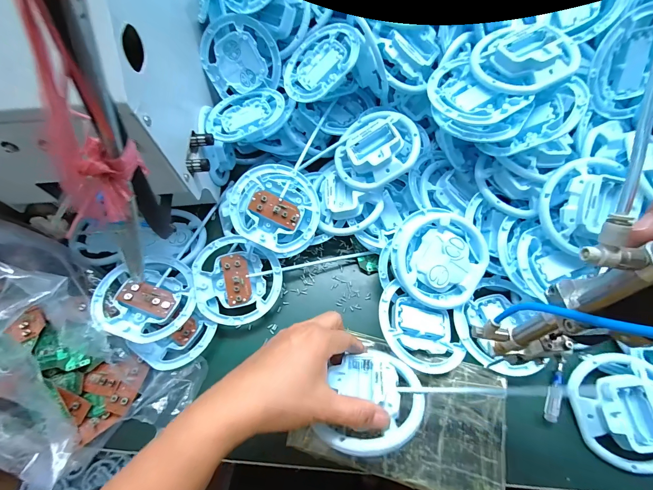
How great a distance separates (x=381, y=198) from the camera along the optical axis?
0.376 meters

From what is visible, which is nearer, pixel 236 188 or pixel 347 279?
pixel 236 188

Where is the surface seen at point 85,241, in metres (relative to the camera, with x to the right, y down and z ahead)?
(-0.330, -0.005, 0.419)

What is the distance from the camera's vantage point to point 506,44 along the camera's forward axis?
322 millimetres

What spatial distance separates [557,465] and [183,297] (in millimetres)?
431

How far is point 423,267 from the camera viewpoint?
0.339m

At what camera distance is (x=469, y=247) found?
1.143 feet

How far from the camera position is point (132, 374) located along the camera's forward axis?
0.339 meters

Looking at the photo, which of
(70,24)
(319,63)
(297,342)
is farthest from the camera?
(319,63)

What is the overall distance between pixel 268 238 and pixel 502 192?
0.920 feet

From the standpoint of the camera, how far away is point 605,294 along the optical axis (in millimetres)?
147

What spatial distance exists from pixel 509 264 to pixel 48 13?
15.68 inches

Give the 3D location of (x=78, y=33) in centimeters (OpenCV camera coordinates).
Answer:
(-10.2, -8.7, 12.6)

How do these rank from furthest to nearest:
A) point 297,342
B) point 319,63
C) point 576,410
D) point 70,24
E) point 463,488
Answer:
point 319,63
point 576,410
point 463,488
point 297,342
point 70,24

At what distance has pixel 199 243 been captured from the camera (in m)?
0.409

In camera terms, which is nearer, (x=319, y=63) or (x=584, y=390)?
(x=584, y=390)

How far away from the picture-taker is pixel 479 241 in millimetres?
348

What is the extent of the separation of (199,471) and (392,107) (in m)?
0.447

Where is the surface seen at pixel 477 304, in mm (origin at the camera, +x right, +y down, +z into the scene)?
(176, 69, 357)

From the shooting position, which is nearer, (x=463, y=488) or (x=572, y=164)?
(x=463, y=488)

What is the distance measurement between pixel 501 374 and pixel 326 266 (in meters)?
0.228

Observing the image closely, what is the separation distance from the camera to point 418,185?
1.262ft

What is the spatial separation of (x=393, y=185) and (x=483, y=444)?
0.971 ft
